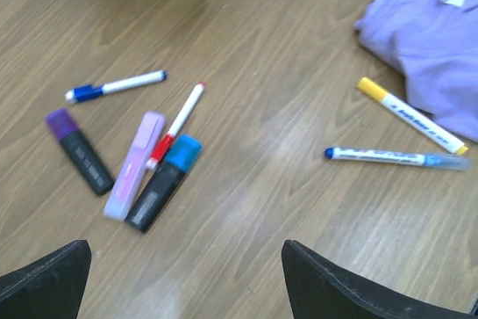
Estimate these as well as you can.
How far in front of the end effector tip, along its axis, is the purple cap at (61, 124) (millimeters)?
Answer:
214
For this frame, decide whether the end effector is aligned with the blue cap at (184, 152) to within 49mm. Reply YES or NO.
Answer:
NO.
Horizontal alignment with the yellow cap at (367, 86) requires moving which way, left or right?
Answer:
right
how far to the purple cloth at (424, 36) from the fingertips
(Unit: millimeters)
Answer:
353
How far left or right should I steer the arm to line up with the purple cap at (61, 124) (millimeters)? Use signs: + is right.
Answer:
-138
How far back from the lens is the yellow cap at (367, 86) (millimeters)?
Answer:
358
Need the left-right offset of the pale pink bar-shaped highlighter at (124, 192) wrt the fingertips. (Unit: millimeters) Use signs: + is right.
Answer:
-67
